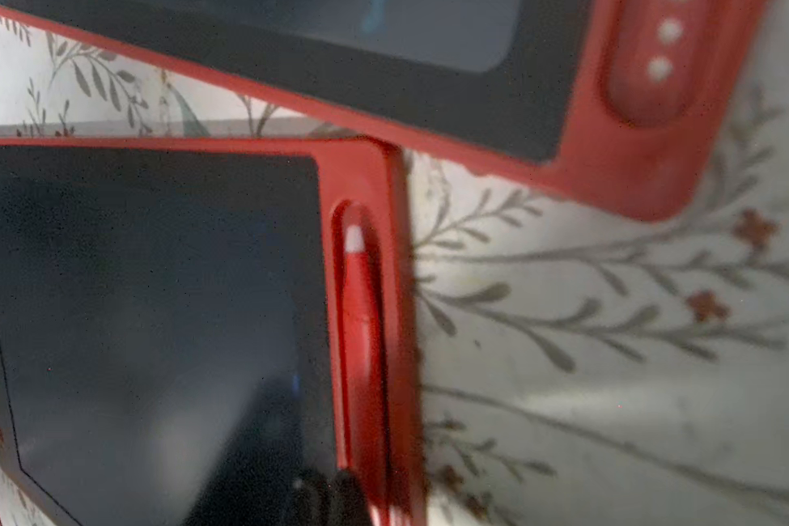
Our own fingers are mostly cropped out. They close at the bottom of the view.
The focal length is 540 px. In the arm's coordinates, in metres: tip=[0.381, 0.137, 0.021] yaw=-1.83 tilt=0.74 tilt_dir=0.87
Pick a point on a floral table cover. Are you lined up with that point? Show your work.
Floral table cover: pixel (780, 428)
Where the gripper would land if lowered vertically: (360, 480)
Gap right in the picture ≈ 0.057 m
Gap up in the picture ≈ 0.032 m
Picture right, in the arm's axes = (cos(yaw), sin(yaw)) = (cos(-1.83), sin(-1.83)) = (-0.256, -0.967)
Picture up, in the arm's axes = (-sin(yaw), cos(yaw)) = (0.967, -0.256)
Move = gap right · picture right + gap up · picture up = 0.057 · (-0.256, -0.967) + 0.032 · (0.967, -0.256) = (0.016, -0.063) m
New position = tip + move = (0.381, 0.137) + (0.016, -0.063) = (0.397, 0.074) m
Length of the move = √(0.016² + (-0.063)²) = 0.065 m
Lined up (within 0.02 m)? 0.065 ≥ 0.02, so no
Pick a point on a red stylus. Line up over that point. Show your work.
Red stylus: pixel (359, 290)
Where the gripper would land if lowered vertically: (360, 480)
Gap right in the picture ≈ 0.001 m
Gap up in the picture ≈ 0.035 m
Picture right, in the arm's axes = (cos(yaw), sin(yaw)) = (cos(-1.83), sin(-1.83)) = (-0.256, -0.967)
Picture up, in the arm's axes = (-sin(yaw), cos(yaw)) = (0.967, -0.256)
Move = gap right · picture right + gap up · picture up = 0.001 · (-0.256, -0.967) + 0.035 · (0.967, -0.256) = (0.034, -0.010) m
New position = tip + move = (0.381, 0.137) + (0.034, -0.010) = (0.415, 0.127) m
Length of the move = √(0.034² + (-0.010)²) = 0.035 m
Lined up before the move (within 0.02 m)? 0.035 ≥ 0.02, so no
